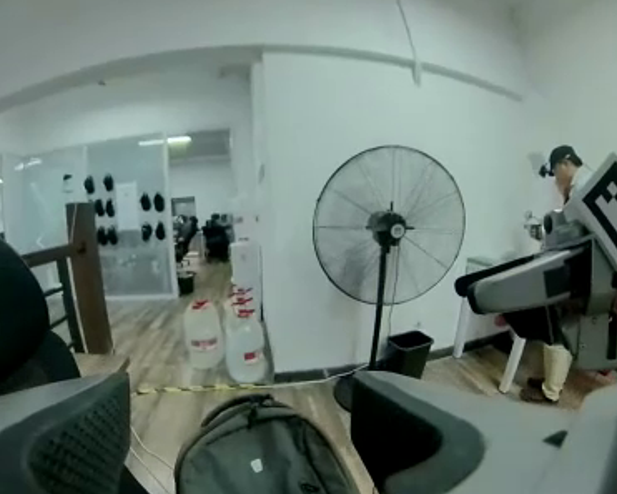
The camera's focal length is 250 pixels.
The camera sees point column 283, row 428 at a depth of 16 inches.
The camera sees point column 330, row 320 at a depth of 64 inches.
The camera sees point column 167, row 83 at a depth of 108 inches.
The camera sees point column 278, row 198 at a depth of 57 inches.
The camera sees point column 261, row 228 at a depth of 77 inches.
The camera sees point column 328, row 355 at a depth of 65 inches.
